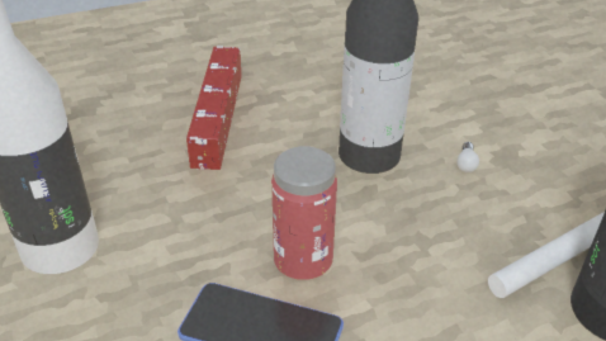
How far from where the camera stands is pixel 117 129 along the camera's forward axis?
87.9 centimetres

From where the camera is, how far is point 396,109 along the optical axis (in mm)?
768

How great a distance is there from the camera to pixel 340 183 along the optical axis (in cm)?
80.8

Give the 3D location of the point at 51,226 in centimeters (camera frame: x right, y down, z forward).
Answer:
(-23.1, 5.2, 66.4)

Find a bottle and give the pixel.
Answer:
[379,51]

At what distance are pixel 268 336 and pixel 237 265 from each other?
0.10m

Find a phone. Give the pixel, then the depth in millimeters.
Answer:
(263, 330), 641 millimeters

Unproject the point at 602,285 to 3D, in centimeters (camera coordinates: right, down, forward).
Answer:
(27.1, 10.4, 61.4)

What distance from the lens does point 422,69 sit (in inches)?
39.21

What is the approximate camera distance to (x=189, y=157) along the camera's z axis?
81.4 centimetres

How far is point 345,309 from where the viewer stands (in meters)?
0.67

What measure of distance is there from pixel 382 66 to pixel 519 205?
0.23 metres

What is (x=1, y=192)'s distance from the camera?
25.17 inches

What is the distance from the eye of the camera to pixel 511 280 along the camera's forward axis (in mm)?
667
